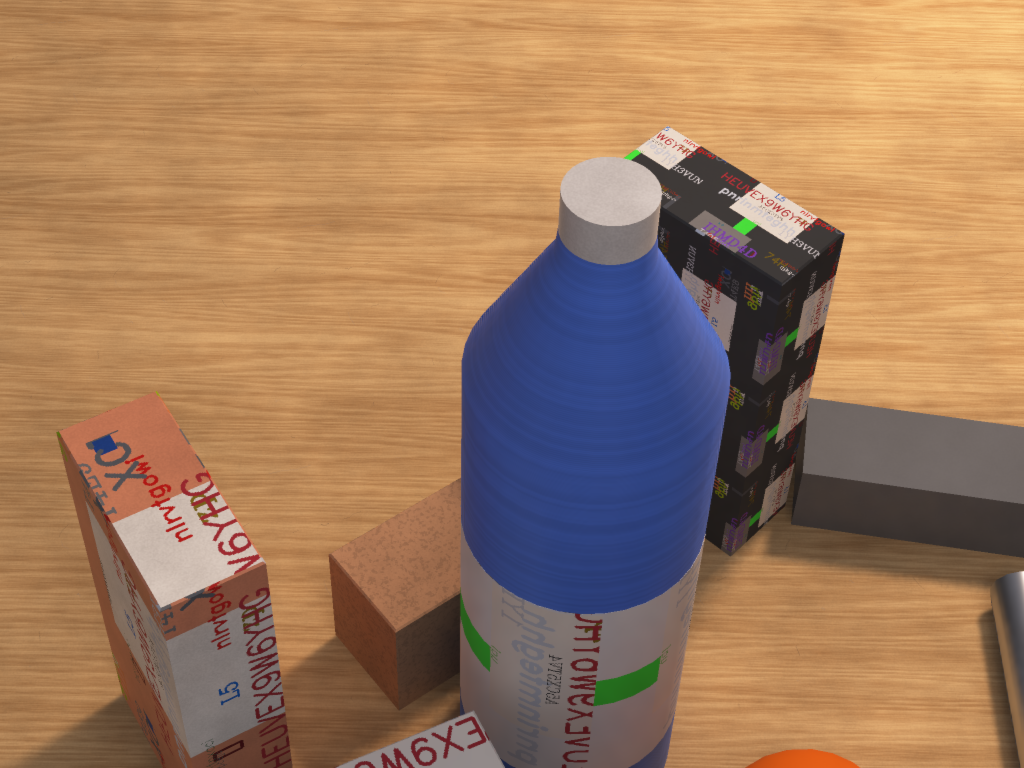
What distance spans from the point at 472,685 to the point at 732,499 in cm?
16.6

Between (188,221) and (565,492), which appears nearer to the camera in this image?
(565,492)

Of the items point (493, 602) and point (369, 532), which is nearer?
point (493, 602)

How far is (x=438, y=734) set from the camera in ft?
2.24

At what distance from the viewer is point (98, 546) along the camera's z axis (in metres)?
0.68

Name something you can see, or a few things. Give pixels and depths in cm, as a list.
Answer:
- box (177, 592): 61.4 cm

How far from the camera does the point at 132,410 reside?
66.5 centimetres

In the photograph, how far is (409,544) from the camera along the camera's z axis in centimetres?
77.0

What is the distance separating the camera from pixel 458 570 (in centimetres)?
76.2

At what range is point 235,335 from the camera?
3.043 ft

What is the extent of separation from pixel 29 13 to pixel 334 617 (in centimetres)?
48.0

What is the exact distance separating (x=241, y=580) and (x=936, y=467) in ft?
1.16

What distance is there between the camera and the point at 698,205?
739mm

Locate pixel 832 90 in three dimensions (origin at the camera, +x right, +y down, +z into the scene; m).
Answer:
(0.184, -0.168, 1.063)

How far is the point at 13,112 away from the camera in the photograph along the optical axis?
3.394ft

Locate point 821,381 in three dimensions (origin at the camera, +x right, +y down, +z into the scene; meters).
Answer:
(0.153, -0.001, 0.916)

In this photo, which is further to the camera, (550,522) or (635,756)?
(635,756)

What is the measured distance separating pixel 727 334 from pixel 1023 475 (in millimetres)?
173
